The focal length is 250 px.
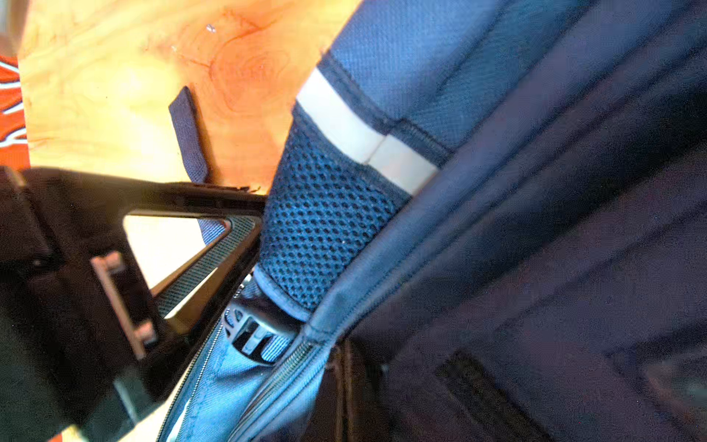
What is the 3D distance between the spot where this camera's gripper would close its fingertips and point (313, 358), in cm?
1.3

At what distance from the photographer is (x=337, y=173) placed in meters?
0.08

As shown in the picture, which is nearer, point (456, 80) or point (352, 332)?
point (456, 80)

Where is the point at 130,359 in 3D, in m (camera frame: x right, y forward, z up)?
(-0.059, 0.067, -0.037)

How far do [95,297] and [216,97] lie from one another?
126mm

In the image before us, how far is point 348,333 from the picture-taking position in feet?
0.31

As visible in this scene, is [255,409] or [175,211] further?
[255,409]

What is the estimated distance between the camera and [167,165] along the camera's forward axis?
18.7 centimetres

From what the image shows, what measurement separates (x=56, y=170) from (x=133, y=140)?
0.609 feet

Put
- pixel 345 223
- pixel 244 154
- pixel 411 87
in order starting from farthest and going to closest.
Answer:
pixel 244 154 → pixel 345 223 → pixel 411 87

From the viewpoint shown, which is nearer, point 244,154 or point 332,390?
point 332,390

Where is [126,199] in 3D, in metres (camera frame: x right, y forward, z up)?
(-0.067, 0.076, 0.004)

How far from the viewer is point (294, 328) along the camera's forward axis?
102 mm

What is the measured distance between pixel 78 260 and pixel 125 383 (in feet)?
0.11

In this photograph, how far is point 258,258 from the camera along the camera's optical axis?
115 mm

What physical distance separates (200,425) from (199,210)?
0.340 ft

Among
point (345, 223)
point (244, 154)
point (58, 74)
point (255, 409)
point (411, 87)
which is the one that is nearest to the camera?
point (411, 87)

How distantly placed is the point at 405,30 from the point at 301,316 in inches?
3.76

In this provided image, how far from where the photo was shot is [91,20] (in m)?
0.23

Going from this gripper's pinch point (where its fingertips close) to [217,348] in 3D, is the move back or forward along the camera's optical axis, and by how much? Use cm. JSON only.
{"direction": "forward", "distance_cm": 1.8}

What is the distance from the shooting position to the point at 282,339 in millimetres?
104

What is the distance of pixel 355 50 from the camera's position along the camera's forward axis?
6.6cm

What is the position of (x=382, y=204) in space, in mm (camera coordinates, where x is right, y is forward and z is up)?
(12, 83, 3)

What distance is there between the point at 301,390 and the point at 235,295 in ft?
0.15

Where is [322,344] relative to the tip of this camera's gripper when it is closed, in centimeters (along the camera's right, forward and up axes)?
(-0.8, 0.3, 0.3)

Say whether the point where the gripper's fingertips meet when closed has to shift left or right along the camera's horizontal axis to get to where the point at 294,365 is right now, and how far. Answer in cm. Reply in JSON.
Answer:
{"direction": "left", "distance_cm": 2.0}

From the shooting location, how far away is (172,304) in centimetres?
11.5
